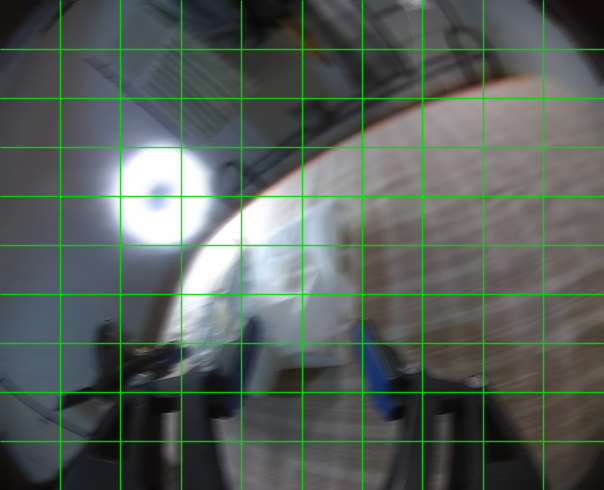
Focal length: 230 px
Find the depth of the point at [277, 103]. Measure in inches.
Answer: 45.5 inches
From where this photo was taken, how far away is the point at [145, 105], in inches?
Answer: 31.7 inches
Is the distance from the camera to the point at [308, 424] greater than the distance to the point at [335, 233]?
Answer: no
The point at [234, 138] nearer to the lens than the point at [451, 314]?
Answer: no
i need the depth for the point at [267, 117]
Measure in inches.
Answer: 48.3 inches
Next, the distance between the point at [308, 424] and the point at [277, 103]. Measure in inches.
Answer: 57.9 inches
